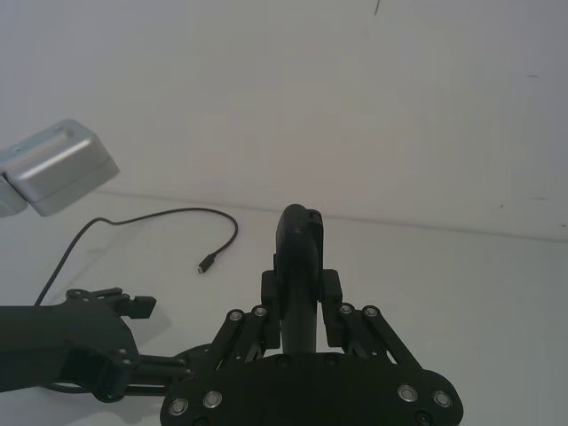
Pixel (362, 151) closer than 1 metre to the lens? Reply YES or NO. YES.
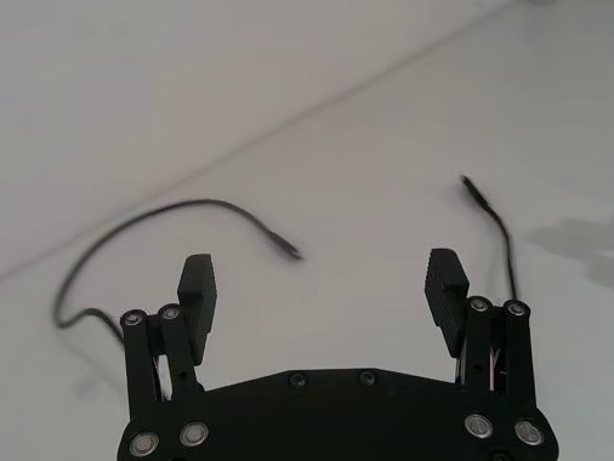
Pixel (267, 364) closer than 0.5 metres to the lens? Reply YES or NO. YES.
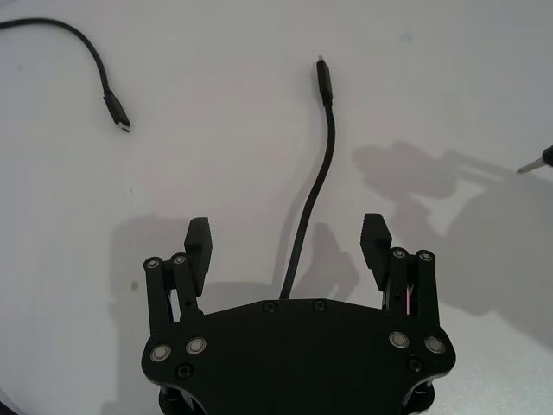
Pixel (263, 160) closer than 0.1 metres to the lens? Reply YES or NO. NO.
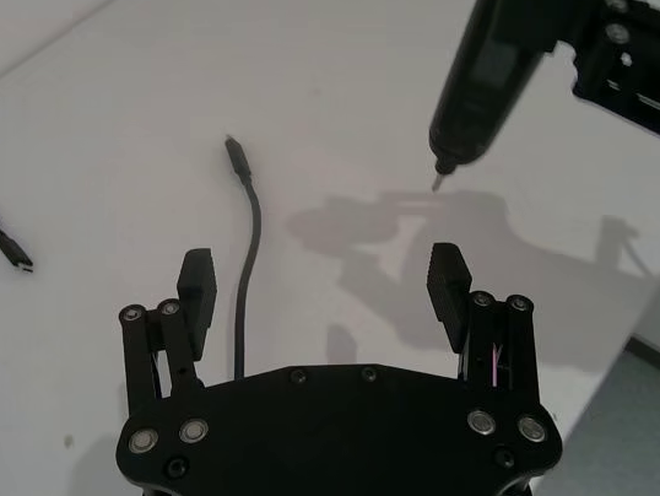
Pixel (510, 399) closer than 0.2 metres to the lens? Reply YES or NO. YES.
